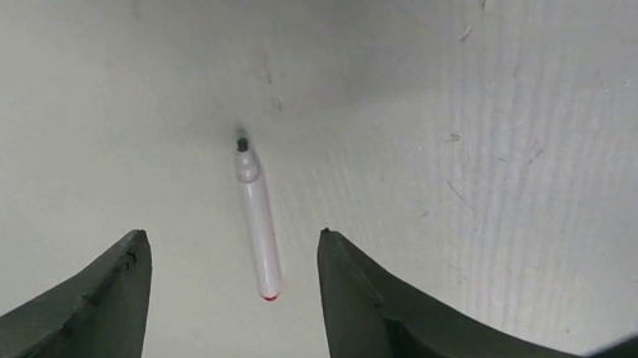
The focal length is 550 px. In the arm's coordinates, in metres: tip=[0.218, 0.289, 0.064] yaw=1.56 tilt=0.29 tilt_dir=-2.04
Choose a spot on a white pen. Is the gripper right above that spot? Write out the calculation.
White pen: pixel (246, 163)
Going straight down, the gripper lands at: (276, 130)
Offset right in the picture ≈ -0.009 m
Offset up in the picture ≈ -0.015 m
Picture right, in the arm's axes = (cos(yaw), sin(yaw)) = (cos(1.56), sin(1.56)) = (0.011, 1.000)
Picture up, in the arm's axes = (-sin(yaw), cos(yaw)) = (-1.000, 0.011)
Move = offset right · picture right + offset up · picture up = -0.009 · (0.011, 1.000) + (-0.015) · (-1.000, 0.011) = (0.015, -0.009) m
New position = tip + move = (0.218, 0.289) + (0.015, -0.009) = (0.233, 0.280) m
Length of the move = √(0.015² + (-0.009)²) = 0.017 m
Lined up (within 0.02 m)? 0.017 < 0.02, so yes
